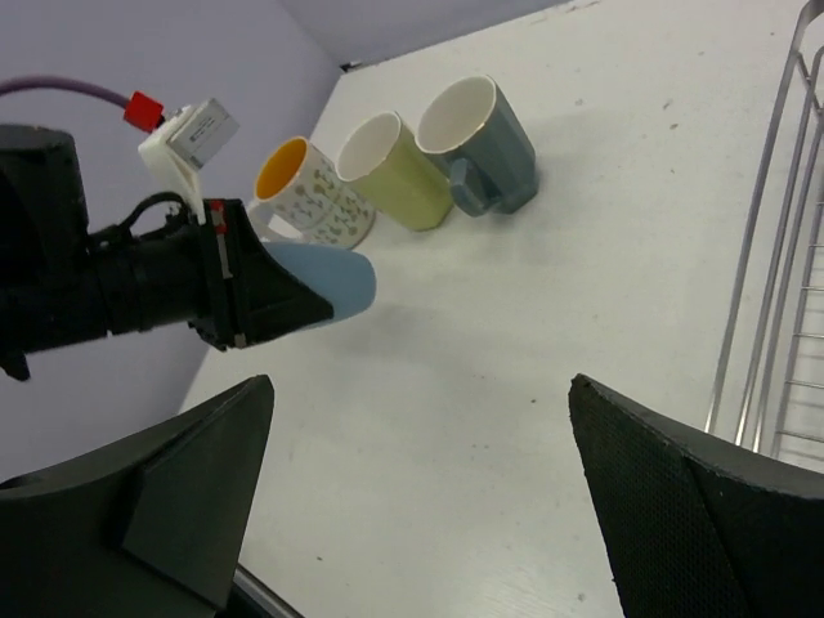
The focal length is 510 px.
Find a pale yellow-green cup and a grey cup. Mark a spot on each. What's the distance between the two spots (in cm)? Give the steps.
Pale yellow-green cup: pixel (401, 169), depth: about 47.1 cm
Grey cup: pixel (483, 143), depth: about 40.6 cm
Gap across the image: about 6.9 cm
Depth gap = 47.1 - 40.6 = 6.5 cm
Total distance = sqrt(gap across the image^2 + depth gap^2) = sqrt(6.9^2 + 6.5^2) = 9.5 cm
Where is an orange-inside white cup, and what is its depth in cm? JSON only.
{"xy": [303, 193], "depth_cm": 54.3}
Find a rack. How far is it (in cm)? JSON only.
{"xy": [773, 219], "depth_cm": 34.9}
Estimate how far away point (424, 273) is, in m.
0.529
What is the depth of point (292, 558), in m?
0.472
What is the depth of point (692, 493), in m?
0.082
